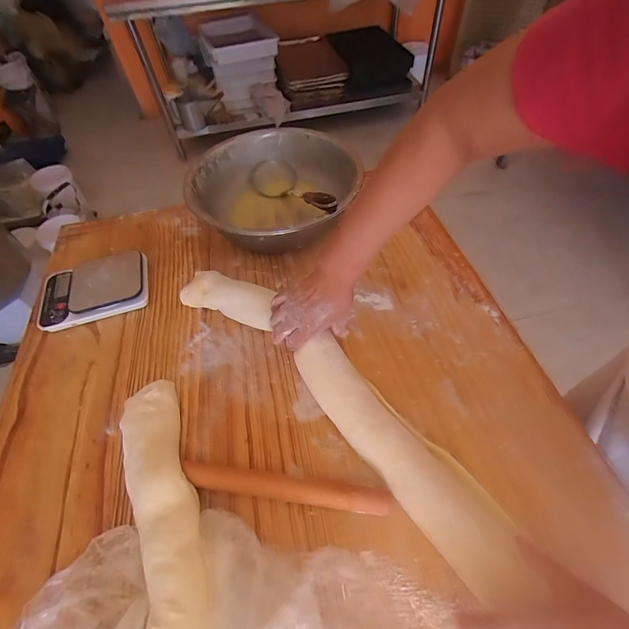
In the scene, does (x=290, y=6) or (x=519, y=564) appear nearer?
(x=519, y=564)

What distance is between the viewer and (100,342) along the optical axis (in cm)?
55.0

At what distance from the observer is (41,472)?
1.411 feet

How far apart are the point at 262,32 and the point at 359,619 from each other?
1516 millimetres

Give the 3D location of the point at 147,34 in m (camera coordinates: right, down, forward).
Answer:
(-0.577, -0.972, 1.160)

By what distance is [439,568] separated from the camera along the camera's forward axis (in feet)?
1.181

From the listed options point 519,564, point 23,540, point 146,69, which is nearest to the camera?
point 519,564

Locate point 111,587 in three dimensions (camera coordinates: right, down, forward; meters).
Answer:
(-0.217, 0.293, 0.359)

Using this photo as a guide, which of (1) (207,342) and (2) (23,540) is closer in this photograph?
(2) (23,540)

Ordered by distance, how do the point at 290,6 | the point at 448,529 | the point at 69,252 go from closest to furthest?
the point at 448,529 < the point at 69,252 < the point at 290,6

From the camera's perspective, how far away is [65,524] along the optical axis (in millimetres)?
398

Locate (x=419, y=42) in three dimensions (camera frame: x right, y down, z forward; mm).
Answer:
(405, -1050, 1293)

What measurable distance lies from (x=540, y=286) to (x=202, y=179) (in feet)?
4.303

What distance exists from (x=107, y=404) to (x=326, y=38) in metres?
1.404

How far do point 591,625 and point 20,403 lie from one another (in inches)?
27.42

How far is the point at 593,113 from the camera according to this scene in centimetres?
28.0

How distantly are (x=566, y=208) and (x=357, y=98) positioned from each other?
917 mm

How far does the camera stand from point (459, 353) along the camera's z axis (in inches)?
20.09

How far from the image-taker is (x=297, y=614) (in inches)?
11.78

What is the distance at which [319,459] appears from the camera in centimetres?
43.4

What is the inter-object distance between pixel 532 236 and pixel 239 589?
4.812 feet

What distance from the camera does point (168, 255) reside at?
66.8 cm
